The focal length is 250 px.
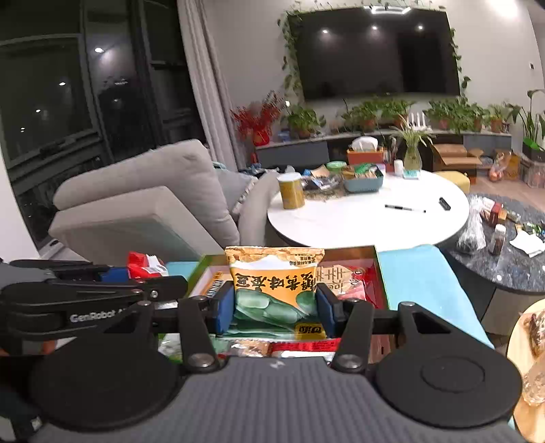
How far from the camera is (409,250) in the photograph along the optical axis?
423mm

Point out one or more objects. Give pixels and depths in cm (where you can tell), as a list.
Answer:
- dark low table [518,259]
- yellow-and-green bean snack packet [276,283]: 13.8 cm
- box [374,262]

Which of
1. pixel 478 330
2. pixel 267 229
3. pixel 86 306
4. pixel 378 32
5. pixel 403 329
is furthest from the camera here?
pixel 378 32

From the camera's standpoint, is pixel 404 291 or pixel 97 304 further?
pixel 404 291

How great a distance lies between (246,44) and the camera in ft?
6.633

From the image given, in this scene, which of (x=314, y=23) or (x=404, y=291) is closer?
(x=404, y=291)

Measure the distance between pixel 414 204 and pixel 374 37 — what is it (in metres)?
1.980

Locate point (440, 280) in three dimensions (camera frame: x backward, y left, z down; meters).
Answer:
(-0.335, -0.263, 0.087)

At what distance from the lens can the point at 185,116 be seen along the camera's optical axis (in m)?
2.040

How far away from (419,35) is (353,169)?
1.967 meters

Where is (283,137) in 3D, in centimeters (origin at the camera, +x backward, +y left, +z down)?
(-235.5, -8.1, -86.4)

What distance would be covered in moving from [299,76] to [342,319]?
2.485 metres

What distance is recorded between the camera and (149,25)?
4.598 feet

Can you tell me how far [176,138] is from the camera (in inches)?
79.08

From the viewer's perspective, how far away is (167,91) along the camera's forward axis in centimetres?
180.8

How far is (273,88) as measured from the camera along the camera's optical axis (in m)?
2.208

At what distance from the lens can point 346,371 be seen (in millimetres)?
53

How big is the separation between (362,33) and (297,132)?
1.214m
